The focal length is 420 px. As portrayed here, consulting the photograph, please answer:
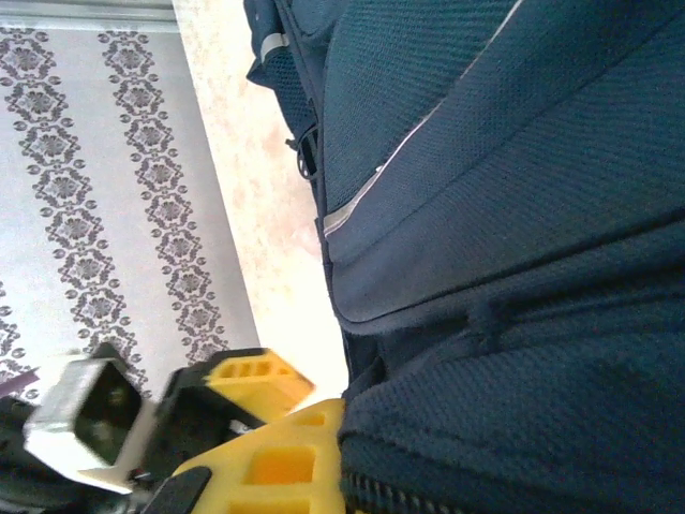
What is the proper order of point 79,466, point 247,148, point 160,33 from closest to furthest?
point 79,466 < point 247,148 < point 160,33

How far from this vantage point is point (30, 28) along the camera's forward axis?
57.7cm

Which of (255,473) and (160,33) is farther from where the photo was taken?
(160,33)

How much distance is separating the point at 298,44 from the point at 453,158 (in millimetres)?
173

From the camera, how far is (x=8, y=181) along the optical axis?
0.561 metres

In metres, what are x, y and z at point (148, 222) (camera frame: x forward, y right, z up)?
(0.652, -0.301, 0.053)

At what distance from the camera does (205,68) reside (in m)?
0.577

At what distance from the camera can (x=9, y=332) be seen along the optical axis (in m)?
0.555

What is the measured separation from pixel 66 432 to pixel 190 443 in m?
0.074

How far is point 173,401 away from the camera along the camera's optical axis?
0.818 feet

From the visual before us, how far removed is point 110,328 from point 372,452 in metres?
0.657

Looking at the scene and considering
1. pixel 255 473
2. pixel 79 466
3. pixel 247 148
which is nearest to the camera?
pixel 255 473

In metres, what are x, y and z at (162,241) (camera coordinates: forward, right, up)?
(0.662, -0.284, 0.024)

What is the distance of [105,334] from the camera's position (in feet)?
2.019

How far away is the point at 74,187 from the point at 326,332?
434 millimetres

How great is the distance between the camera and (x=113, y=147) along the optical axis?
0.629 m

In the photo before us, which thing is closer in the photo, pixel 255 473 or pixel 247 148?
pixel 255 473

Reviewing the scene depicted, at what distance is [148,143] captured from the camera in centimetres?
65.4

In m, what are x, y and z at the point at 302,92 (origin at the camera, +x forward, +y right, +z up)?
(0.263, -0.025, 0.102)

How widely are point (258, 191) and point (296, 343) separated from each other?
0.655ft

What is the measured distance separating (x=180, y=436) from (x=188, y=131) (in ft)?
1.839

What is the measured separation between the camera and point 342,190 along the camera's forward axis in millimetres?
174
